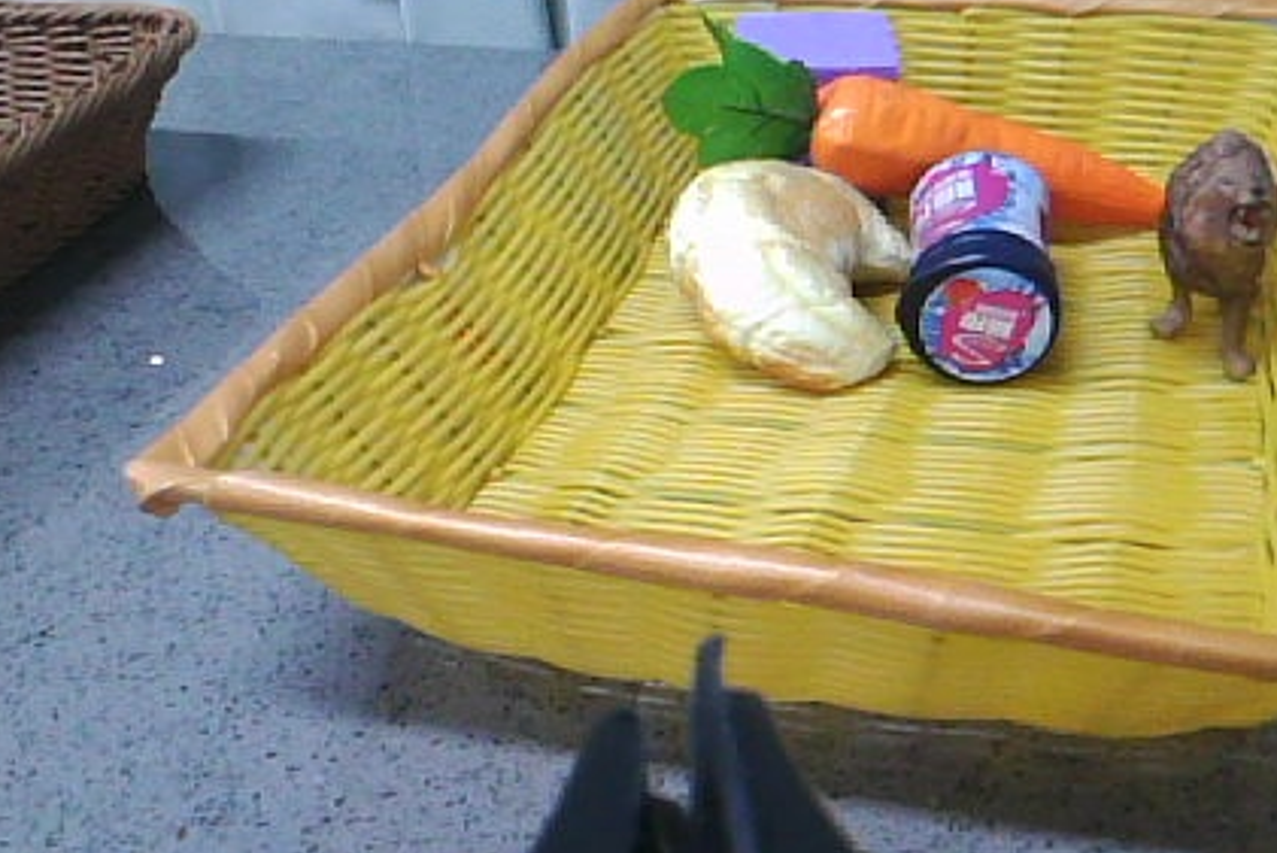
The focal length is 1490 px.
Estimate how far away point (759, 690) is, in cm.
34.5
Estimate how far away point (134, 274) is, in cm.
58.7
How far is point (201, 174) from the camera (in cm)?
67.0
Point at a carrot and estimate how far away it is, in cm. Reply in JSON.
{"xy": [884, 132], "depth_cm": 51.5}
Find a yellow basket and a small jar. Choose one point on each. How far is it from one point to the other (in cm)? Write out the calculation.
Yellow basket: at (492, 435), depth ≈ 44.5 cm
Small jar: at (978, 308), depth ≈ 45.5 cm
Difference in the image plane ≈ 15.2 cm
Depth difference = 45.5 − 44.5 = 1.0 cm
Distance = √(difference in the image plane² + depth difference²) = √(15.2² + 1.0²) = 15.2 cm
